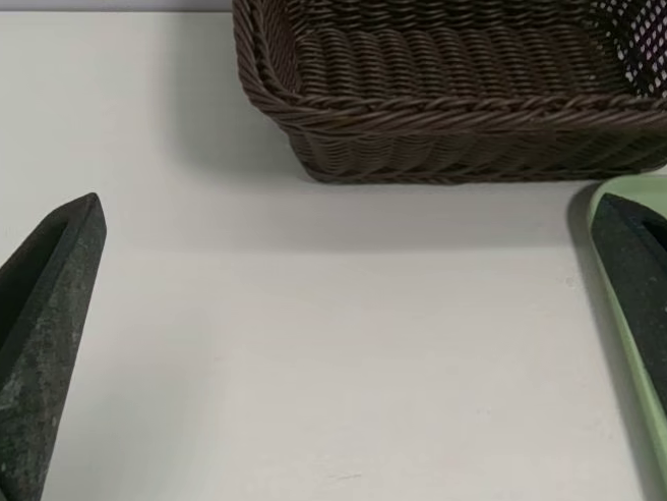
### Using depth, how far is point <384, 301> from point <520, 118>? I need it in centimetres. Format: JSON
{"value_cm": 12.1}

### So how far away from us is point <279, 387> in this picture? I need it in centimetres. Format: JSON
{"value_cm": 33.7}

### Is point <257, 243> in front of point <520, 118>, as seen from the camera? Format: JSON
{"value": false}

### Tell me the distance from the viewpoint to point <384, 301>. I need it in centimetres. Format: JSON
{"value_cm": 36.7}

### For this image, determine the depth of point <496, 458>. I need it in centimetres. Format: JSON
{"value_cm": 32.7}

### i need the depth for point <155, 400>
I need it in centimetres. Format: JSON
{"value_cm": 32.9}

